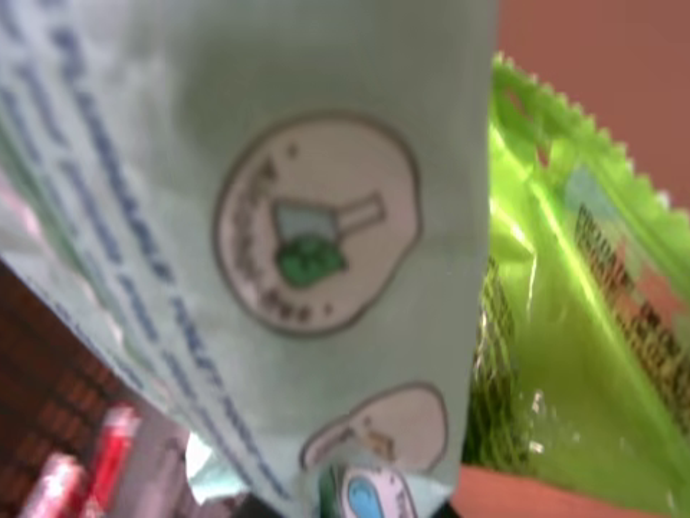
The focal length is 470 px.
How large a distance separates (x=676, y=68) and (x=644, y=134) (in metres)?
0.084

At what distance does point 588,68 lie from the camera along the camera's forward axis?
0.508m

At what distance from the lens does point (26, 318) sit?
48.3cm

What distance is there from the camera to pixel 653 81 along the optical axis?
0.505 meters

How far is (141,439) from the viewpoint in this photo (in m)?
0.513

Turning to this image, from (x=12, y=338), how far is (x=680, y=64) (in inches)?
29.45

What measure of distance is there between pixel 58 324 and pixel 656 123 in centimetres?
72.5

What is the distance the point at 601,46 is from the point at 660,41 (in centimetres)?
5.5

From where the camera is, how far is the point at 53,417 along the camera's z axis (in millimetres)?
522

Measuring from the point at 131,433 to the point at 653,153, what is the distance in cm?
71.8

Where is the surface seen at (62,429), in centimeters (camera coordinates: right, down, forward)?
(-32.4, 19.6, 53.3)

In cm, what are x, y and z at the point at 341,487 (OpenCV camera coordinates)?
(0.0, 3.1, 6.3)

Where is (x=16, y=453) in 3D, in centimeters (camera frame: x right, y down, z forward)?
(-34.0, 20.2, 48.1)

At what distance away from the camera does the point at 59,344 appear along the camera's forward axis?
524 millimetres

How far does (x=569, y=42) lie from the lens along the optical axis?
49.1 centimetres

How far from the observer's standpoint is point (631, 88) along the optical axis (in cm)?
51.5

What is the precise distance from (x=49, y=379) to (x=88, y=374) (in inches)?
2.13

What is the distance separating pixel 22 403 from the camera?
1.586 ft
